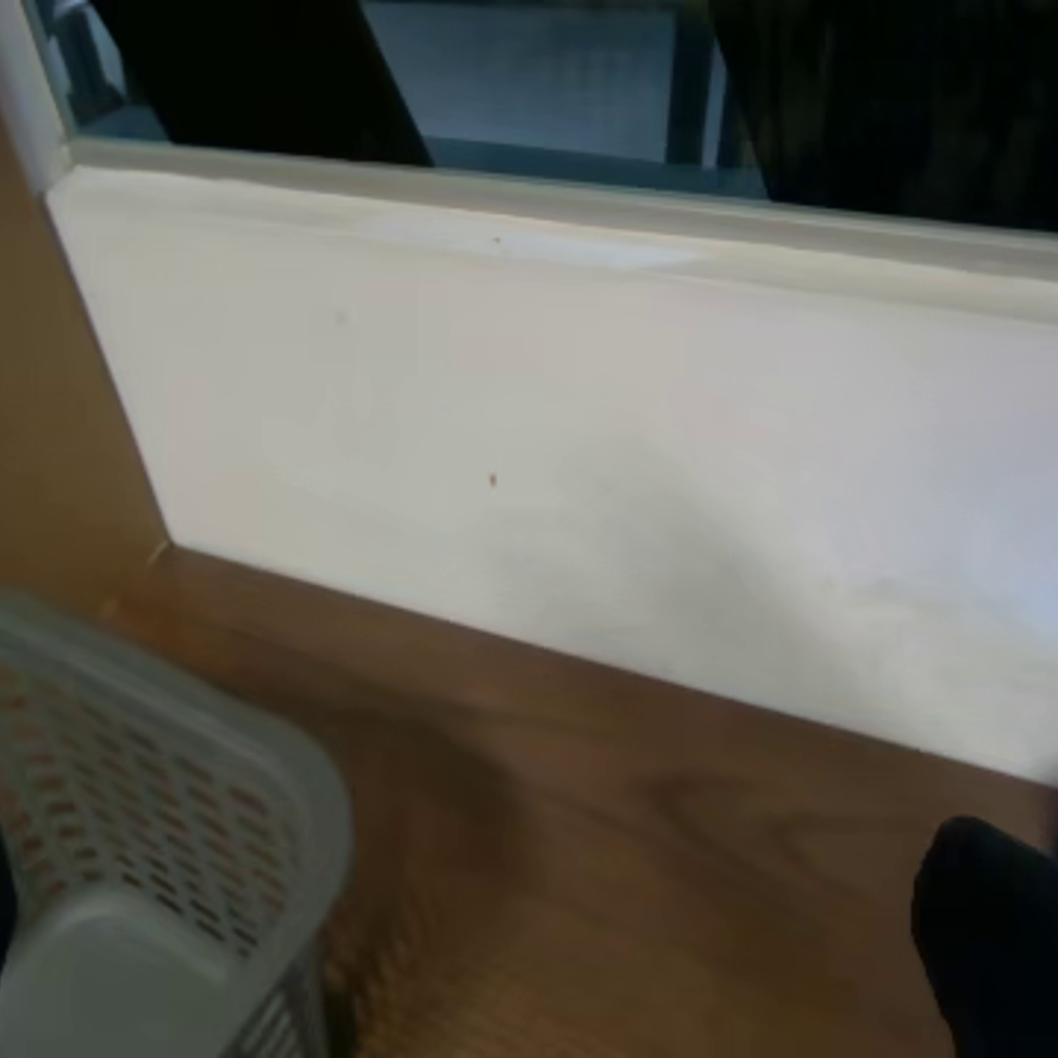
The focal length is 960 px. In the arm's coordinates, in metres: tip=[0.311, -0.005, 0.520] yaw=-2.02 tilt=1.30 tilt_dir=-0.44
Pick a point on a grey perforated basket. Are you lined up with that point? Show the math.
Grey perforated basket: at (166, 797)
Going straight down, the gripper lands: below the image
Offset right in the image ≈ -0.170 m
Offset up in the image ≈ 0.235 m
Image right, in the arm's axes = (cos(yaw), sin(yaw)) = (cos(-2.02), sin(-2.02)) = (-0.434, -0.901)
Image up, in the arm's axes = (-sin(yaw), cos(yaw)) = (0.901, -0.434)
Move = offset right × image right + offset up × image up = -0.170 × (-0.434, -0.901) + 0.235 × (0.901, -0.434) = (0.286, 0.051) m
New position = tip + move = (0.311, -0.005) + (0.286, 0.051) = (0.597, 0.046) m
Length of the move = √(0.286² + 0.051²) = 0.291 m
Lined up (within 0.02 m)? 0.291 ≥ 0.02, so no
